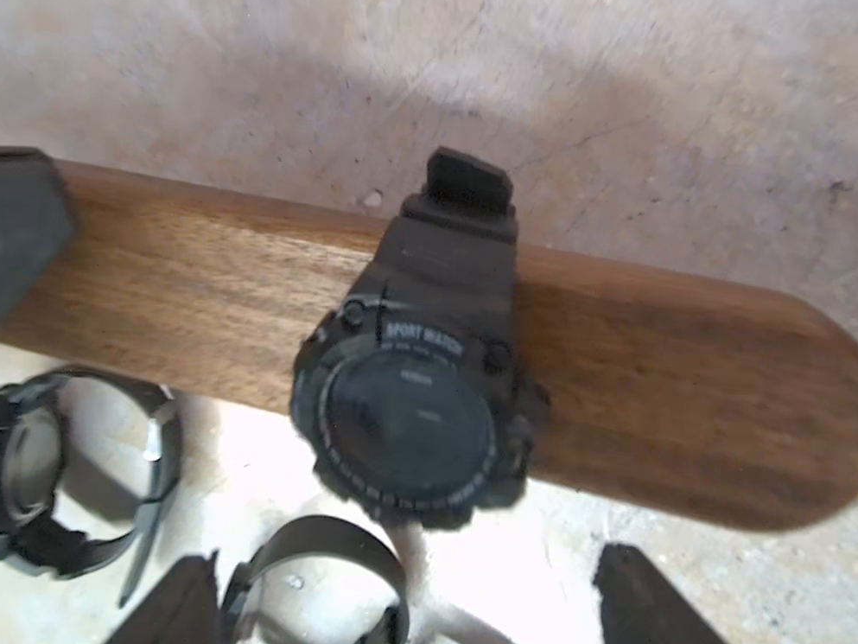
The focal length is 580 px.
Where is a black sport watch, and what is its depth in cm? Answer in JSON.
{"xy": [422, 410], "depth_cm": 11.5}
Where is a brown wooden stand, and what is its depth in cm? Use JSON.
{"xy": [721, 402], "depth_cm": 12.2}
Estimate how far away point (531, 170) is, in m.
0.210
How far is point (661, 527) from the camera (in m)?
0.202
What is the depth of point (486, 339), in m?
0.109
